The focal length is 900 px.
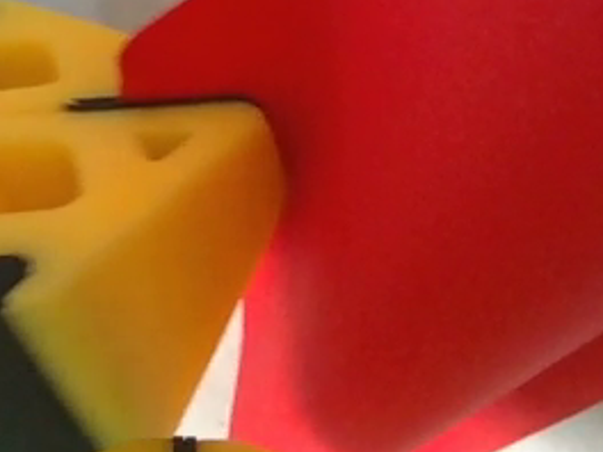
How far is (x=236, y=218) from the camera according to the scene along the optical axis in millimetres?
96

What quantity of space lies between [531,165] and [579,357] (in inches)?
0.87

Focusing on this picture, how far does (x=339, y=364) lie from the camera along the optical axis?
0.107 m

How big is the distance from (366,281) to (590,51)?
0.116 ft

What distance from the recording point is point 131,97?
0.313 ft

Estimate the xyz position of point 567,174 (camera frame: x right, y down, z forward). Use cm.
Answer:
(2.3, -0.5, 8.2)

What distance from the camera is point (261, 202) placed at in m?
0.100

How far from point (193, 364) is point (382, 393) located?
0.023 m

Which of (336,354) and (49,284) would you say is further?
(336,354)

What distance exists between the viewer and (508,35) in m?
0.079

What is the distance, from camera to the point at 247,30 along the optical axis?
96 mm

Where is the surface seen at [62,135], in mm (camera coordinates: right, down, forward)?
(-24, -9, 88)

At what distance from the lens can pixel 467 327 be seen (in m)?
0.095

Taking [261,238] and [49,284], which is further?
[261,238]

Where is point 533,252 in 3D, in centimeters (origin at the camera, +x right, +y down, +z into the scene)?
(2.1, 0.2, 8.7)

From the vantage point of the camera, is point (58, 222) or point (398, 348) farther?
point (398, 348)

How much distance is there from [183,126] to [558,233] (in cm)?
3.8

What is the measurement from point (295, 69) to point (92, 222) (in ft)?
0.094

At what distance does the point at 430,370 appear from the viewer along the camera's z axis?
100 mm

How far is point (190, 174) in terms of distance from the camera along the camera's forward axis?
0.088 m
